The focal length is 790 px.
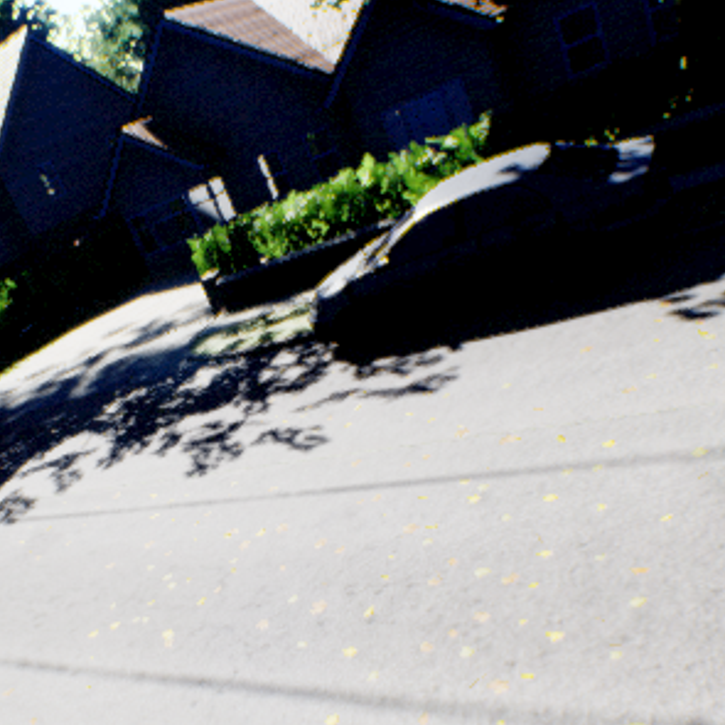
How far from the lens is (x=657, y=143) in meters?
13.8

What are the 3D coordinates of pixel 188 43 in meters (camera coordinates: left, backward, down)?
(5.98, -26.99, -10.35)

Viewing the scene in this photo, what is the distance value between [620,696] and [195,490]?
5.94 metres

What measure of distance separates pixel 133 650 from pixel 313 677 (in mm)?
1977

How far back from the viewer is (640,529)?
5639 millimetres

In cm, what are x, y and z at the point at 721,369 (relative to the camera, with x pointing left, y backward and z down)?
(-296, -740, 14)

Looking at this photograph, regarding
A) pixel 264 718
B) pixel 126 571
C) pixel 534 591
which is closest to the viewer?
pixel 264 718

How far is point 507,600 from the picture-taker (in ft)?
17.6

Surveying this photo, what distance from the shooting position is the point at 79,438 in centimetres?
1343

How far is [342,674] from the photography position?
16.9 feet

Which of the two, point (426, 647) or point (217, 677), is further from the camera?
point (217, 677)

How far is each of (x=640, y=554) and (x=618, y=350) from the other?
138 inches

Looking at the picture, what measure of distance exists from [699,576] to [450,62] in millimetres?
20419

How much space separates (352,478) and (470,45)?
17816 millimetres

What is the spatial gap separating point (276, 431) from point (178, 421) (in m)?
2.77

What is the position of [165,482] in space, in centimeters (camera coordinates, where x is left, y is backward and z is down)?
(257, -978, 157)

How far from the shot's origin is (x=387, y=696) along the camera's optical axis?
482 cm

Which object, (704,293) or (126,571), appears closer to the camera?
(126,571)

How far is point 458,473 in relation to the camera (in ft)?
23.9

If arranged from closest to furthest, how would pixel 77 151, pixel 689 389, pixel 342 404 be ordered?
pixel 689 389, pixel 342 404, pixel 77 151

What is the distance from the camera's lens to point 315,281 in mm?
17103

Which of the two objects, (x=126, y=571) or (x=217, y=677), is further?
(x=126, y=571)

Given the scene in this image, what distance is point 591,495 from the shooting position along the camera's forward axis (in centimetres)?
623
